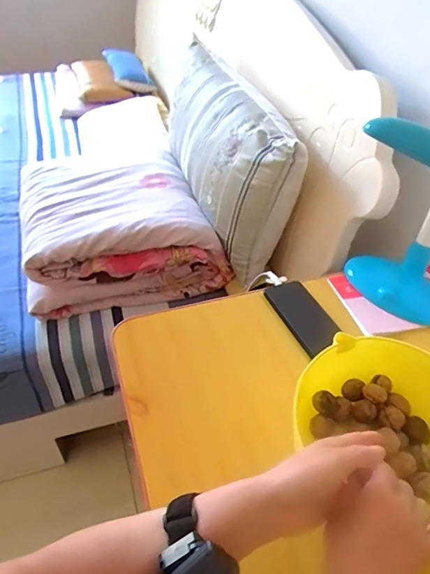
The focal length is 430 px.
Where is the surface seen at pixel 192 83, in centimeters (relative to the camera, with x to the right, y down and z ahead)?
(-5.7, -50.8, 107.2)

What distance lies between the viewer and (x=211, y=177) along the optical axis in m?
0.928

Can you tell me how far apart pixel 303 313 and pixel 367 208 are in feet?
0.713

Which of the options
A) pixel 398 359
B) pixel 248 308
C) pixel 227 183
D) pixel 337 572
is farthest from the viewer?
pixel 227 183

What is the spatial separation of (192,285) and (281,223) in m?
0.269

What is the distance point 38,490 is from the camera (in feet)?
3.994

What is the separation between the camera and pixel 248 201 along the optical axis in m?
0.872

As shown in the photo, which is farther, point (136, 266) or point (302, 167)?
point (136, 266)

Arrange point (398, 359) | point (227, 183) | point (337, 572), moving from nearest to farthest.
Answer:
point (337, 572) < point (398, 359) < point (227, 183)

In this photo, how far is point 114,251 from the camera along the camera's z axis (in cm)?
90.1

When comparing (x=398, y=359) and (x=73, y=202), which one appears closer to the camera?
(x=398, y=359)

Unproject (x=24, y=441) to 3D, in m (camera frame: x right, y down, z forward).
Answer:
(-0.481, 0.391, 1.086)

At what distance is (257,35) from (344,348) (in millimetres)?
1119

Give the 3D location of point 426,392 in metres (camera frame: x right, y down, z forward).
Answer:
(0.271, 0.135, 0.551)

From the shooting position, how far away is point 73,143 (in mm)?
1530

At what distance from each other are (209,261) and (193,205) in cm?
13.6

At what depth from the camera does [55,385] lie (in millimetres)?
1006

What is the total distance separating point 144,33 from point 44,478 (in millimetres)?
2106

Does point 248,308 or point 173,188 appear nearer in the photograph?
point 248,308

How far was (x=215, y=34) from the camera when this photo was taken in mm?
1346

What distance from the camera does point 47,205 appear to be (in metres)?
0.977

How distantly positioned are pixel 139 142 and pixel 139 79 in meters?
0.388

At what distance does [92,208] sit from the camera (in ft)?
3.122
